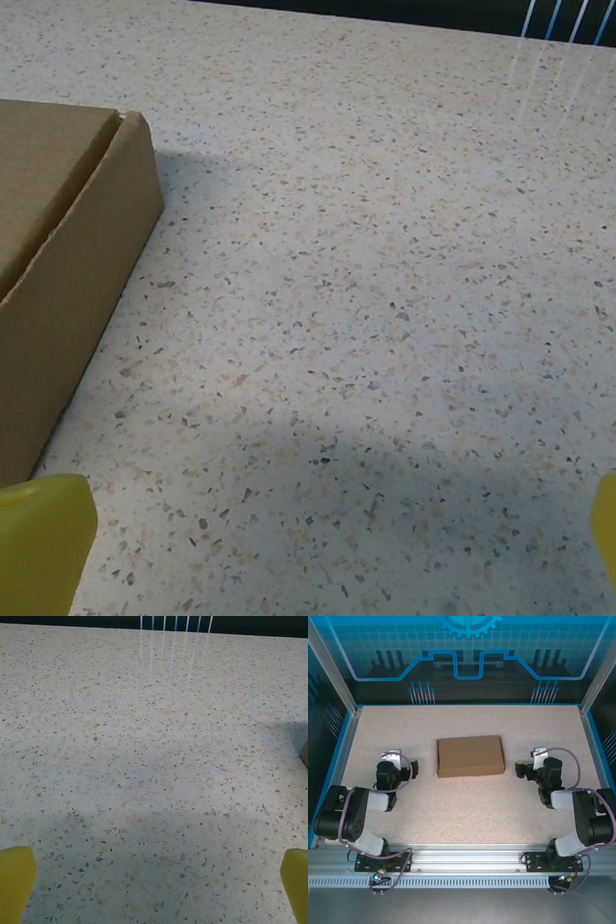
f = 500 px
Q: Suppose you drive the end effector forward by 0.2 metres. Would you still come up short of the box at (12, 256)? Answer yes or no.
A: No.
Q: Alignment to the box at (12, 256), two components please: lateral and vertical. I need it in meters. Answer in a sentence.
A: 0.100 metres to the left and 0.020 metres up should do it.
